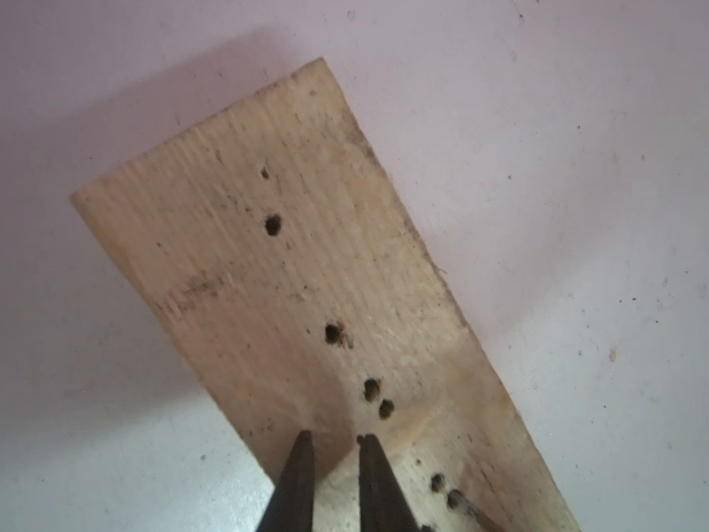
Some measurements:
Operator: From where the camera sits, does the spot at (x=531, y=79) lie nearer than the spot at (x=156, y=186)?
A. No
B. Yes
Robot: A. No
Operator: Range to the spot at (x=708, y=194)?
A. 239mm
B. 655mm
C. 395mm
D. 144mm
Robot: A. 239mm
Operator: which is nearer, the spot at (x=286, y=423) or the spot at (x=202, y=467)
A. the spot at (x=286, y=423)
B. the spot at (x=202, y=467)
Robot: A. the spot at (x=286, y=423)
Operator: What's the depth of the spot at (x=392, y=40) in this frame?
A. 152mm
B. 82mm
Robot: A. 152mm
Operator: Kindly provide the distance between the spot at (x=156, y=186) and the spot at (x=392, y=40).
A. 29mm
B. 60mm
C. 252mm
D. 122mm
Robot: D. 122mm
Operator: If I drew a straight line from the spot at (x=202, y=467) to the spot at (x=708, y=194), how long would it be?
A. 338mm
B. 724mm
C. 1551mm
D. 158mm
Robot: A. 338mm
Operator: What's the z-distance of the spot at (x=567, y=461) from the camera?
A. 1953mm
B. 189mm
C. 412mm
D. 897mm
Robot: B. 189mm
